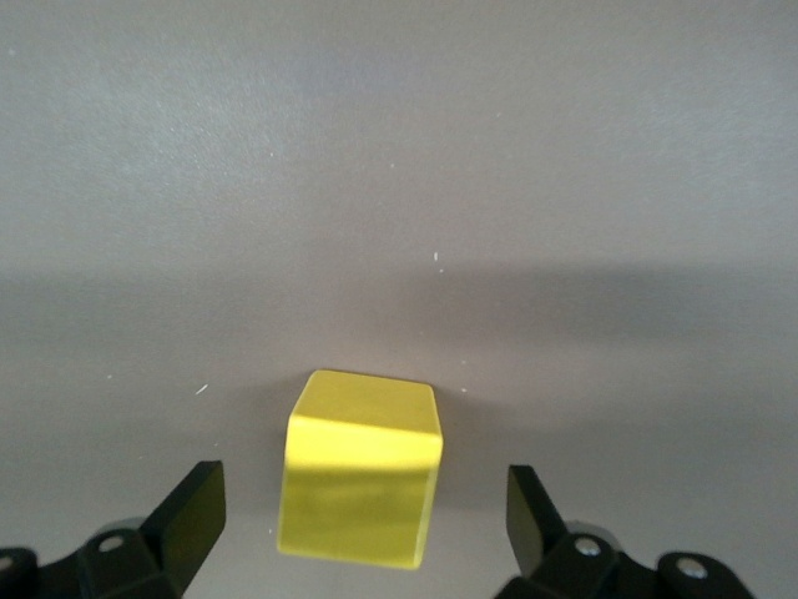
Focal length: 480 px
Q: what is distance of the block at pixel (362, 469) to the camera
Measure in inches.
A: 6.1 inches.
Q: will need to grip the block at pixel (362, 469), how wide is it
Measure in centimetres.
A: 5.1 centimetres.
